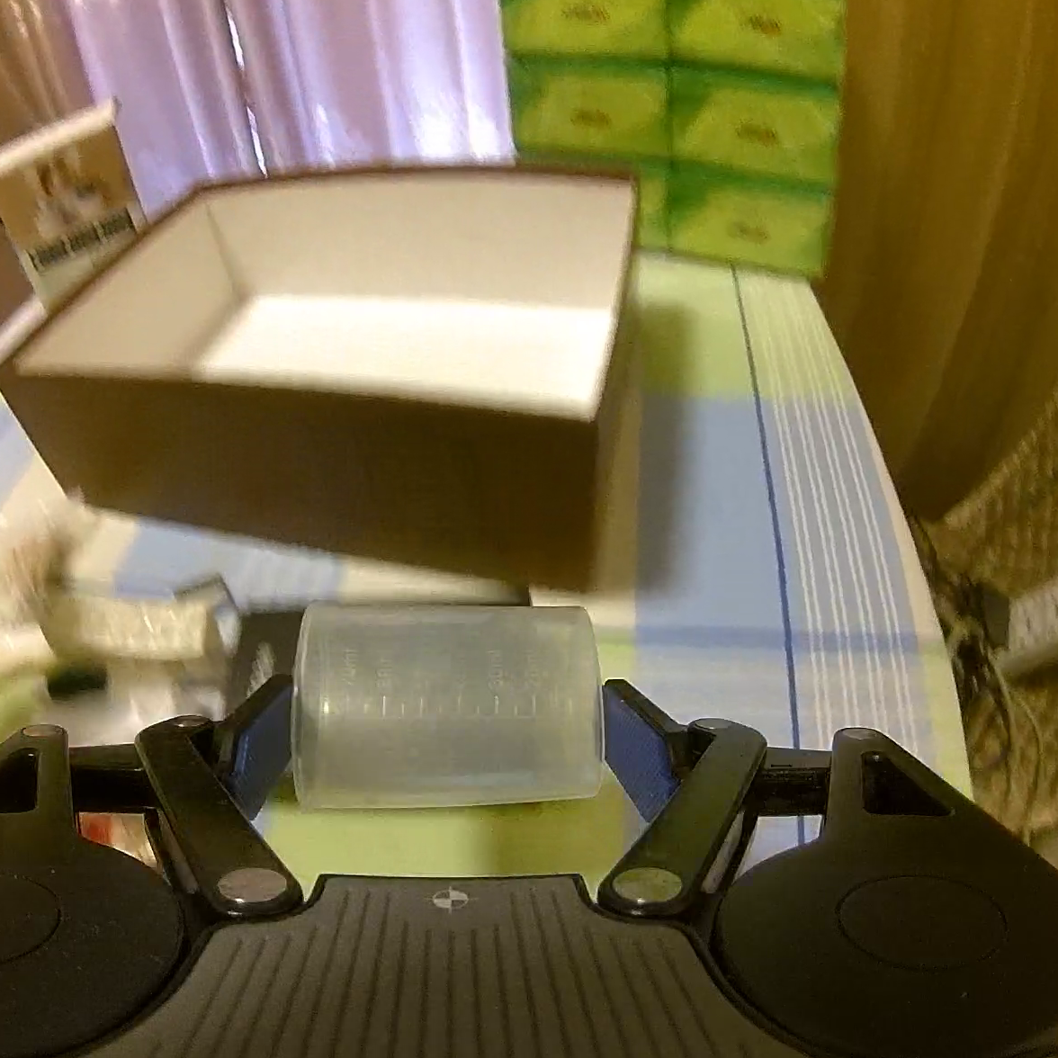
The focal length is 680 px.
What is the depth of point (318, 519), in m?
0.33
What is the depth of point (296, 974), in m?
0.04
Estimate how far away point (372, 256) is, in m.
0.47
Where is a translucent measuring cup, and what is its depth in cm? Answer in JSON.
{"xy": [449, 704], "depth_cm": 13.0}
